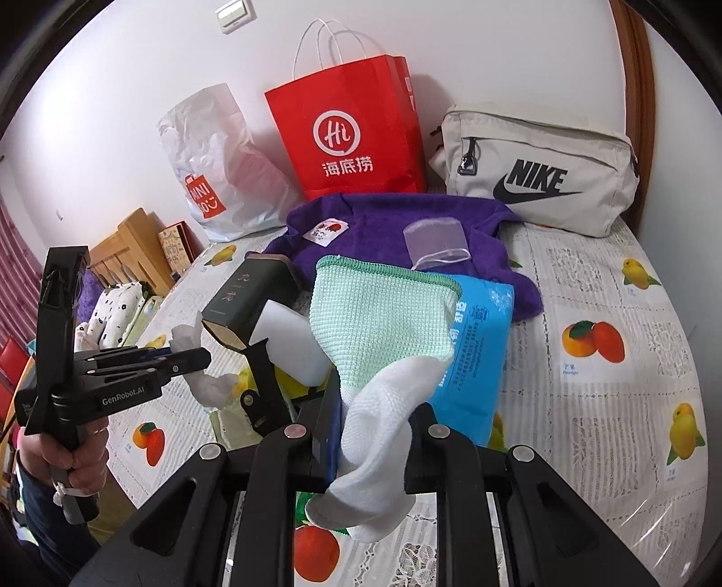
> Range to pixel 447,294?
11.8 cm
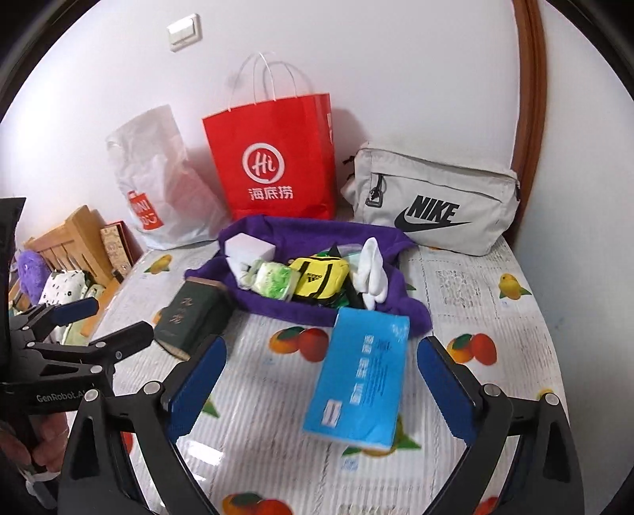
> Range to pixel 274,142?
39.1 cm
